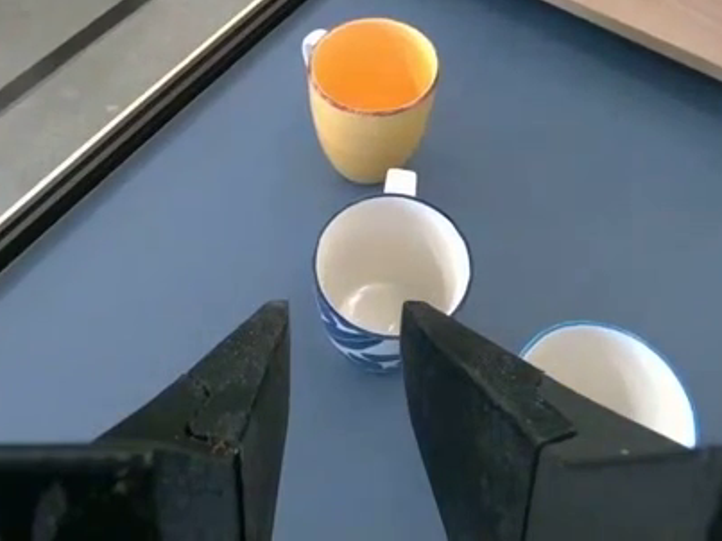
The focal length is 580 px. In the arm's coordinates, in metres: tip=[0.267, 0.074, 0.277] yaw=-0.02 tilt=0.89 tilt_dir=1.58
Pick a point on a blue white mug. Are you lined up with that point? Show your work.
Blue white mug: pixel (391, 276)
Going straight down, the gripper lands at: (329, 494)
Error right in the picture ≈ 0.044 m
Error up in the picture ≈ 0.128 m
Picture right, in the arm's axes = (cos(yaw), sin(yaw)) = (cos(-0.02), sin(-0.02)) = (1.000, -0.020)
Picture up, in the arm's axes = (-sin(yaw), cos(yaw)) = (0.020, 1.000)
Move = error right * picture right + error up * picture up = 0.044 * (1.000, -0.020) + 0.128 * (0.020, 1.000) = (0.047, 0.127) m
New position = tip + move = (0.267, 0.074) + (0.047, 0.127) = (0.314, 0.201) m
Distance to move = sqrt(0.047^2 + 0.127^2) = 0.135 m
Lined up (within 0.02 m)? 0.135 >= 0.02, so no
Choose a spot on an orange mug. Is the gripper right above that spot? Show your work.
Orange mug: pixel (373, 94)
Going straight down, the gripper lands at: (329, 494)
Error right in the picture ≈ 0.039 m
Error up in the picture ≈ 0.255 m
Picture right, in the arm's axes = (cos(yaw), sin(yaw)) = (cos(-0.02), sin(-0.02)) = (1.000, -0.020)
Picture up, in the arm's axes = (-sin(yaw), cos(yaw)) = (0.020, 1.000)
Move = error right * picture right + error up * picture up = 0.039 * (1.000, -0.020) + 0.255 * (0.020, 1.000) = (0.044, 0.254) m
New position = tip + move = (0.267, 0.074) + (0.044, 0.254) = (0.311, 0.328) m
Distance to move = sqrt(0.044^2 + 0.254^2) = 0.258 m
Lined up (within 0.02 m)? 0.258 >= 0.02, so no
